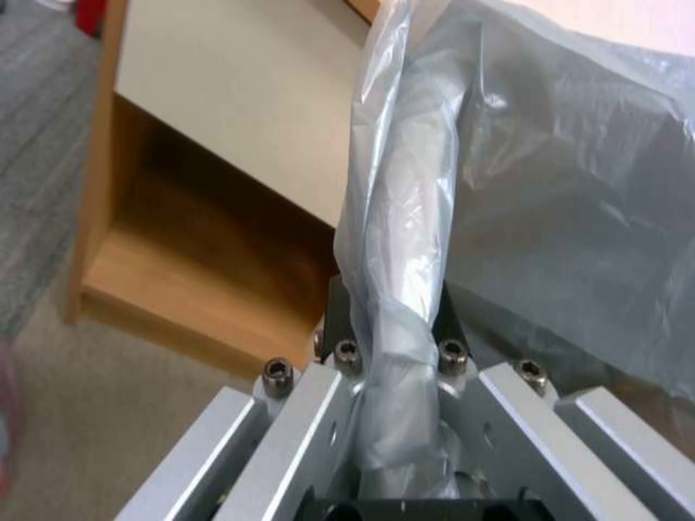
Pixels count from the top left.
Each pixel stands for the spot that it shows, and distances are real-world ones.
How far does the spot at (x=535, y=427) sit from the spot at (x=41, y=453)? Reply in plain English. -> ~0.483 m
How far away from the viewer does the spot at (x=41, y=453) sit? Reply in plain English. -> 0.368 m, roughly.
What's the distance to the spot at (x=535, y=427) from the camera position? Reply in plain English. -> Its depth is about 0.071 m.
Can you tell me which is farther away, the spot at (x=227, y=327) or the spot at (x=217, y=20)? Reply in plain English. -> Farther: the spot at (x=227, y=327)
